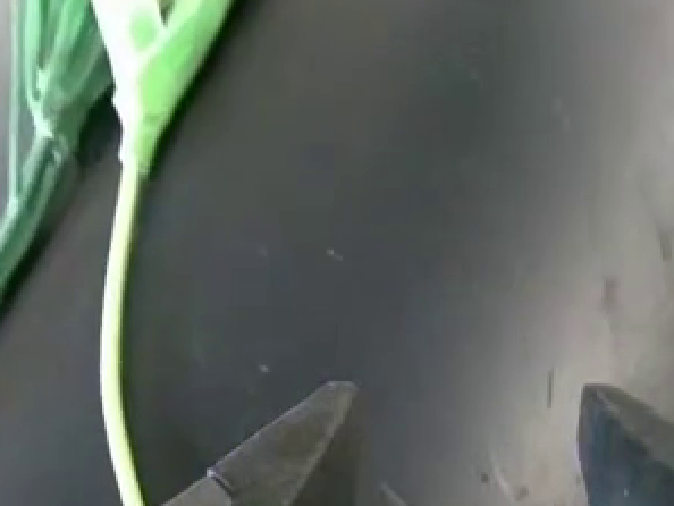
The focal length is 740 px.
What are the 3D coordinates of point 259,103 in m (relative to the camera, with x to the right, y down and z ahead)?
(-0.023, -0.047, 0.238)

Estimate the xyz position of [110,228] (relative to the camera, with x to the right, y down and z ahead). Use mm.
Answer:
(-65, -7, 221)

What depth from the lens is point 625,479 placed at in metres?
0.08

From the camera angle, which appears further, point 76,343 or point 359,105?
point 359,105

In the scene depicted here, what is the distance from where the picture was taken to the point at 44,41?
24.3cm

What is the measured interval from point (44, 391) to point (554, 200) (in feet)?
0.50

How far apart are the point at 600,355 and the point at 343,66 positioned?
12.2 cm

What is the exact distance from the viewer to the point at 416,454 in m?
0.18

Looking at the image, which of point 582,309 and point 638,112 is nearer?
point 582,309

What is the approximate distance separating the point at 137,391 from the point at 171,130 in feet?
0.27

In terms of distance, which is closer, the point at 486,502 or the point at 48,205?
the point at 486,502

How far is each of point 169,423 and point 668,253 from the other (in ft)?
0.48

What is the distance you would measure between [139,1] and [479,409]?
0.513ft

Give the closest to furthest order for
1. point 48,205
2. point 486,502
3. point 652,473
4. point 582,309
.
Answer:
point 652,473
point 486,502
point 582,309
point 48,205

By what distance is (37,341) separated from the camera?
20.7 centimetres

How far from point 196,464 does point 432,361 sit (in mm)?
66

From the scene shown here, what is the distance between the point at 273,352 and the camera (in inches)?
7.88

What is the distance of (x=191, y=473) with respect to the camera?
188 mm

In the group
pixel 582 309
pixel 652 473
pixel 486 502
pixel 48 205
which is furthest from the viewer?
pixel 48 205

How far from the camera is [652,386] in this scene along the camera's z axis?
0.616ft

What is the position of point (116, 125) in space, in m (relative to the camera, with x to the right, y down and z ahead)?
(-0.067, -0.039, 0.236)

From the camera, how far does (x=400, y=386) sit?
19.3 cm

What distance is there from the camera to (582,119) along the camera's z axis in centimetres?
22.7
